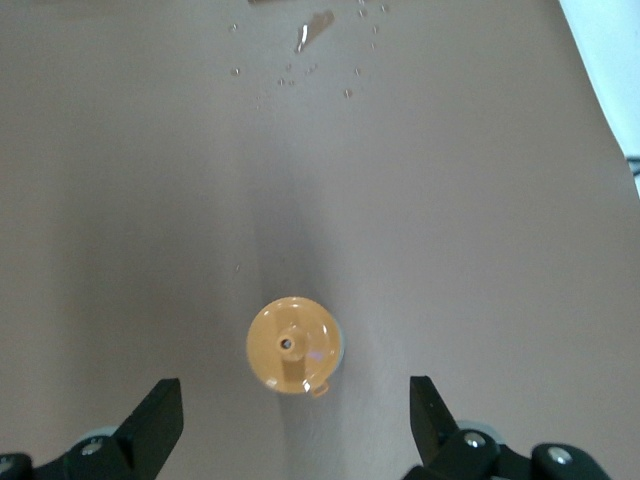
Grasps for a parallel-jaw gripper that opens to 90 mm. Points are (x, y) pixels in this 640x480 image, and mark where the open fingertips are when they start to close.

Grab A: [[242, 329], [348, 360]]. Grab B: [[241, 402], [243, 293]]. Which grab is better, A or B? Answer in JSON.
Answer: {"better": "A", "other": "slips"}

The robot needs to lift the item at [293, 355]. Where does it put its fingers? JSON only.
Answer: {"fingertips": [[289, 287], [300, 406]]}

